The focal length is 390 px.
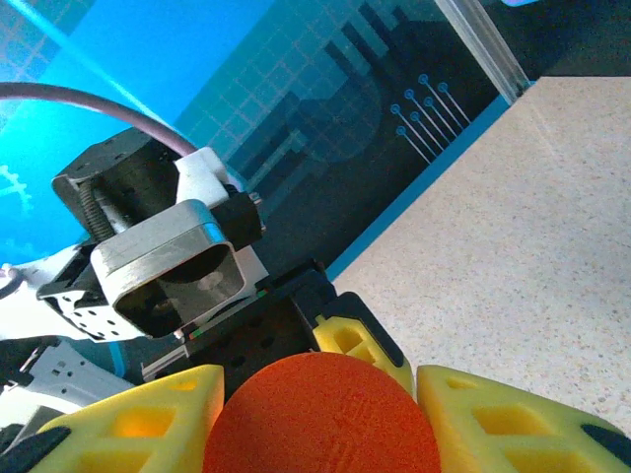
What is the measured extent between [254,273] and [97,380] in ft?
1.254

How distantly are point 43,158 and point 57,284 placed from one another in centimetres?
51.7

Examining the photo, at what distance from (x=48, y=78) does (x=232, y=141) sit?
298 mm

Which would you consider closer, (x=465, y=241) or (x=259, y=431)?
(x=259, y=431)

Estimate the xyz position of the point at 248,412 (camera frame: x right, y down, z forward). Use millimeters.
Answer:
(-14, 36, 80)

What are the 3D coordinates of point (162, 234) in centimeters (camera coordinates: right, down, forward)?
(-5.1, -0.2, 12.6)

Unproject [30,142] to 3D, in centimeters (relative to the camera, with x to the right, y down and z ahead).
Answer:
(-46.7, -16.0, 62.1)

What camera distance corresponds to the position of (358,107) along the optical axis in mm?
717

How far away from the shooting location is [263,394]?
0.082 meters

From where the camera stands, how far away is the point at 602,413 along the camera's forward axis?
1.019 ft

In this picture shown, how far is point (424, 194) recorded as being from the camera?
28.11 inches

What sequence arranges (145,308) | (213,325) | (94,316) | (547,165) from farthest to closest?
(547,165) > (94,316) > (213,325) > (145,308)

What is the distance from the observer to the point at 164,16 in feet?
1.991

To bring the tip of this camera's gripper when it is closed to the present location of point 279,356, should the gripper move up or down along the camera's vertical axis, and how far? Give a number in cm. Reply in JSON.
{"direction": "down", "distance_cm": 1.9}

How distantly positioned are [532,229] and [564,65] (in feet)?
1.052

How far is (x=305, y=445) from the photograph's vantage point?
0.248 ft

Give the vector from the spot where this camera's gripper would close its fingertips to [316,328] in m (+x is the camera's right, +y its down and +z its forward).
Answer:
(-0.001, 0.003, 0.071)

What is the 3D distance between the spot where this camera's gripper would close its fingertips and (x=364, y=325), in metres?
0.072

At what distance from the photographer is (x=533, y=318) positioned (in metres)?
0.404

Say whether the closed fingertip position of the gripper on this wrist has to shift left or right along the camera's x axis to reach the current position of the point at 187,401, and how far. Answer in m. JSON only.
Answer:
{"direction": "left", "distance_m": 0.025}

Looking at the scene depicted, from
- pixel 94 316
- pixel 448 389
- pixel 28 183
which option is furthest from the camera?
pixel 28 183

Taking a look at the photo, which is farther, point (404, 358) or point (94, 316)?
point (94, 316)

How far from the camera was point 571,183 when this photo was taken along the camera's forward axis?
1.573ft

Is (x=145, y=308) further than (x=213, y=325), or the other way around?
(x=213, y=325)

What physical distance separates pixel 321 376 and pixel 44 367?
0.454 m

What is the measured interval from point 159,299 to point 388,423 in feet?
0.298

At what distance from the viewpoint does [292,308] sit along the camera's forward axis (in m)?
0.183
